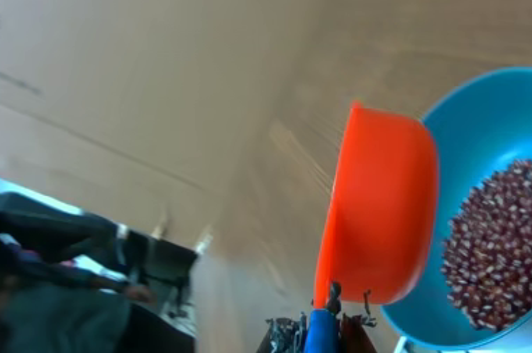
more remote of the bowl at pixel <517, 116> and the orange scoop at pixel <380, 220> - the bowl
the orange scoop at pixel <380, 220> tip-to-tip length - 5.2 centimeters
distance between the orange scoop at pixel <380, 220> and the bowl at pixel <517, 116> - 21.4 centimeters
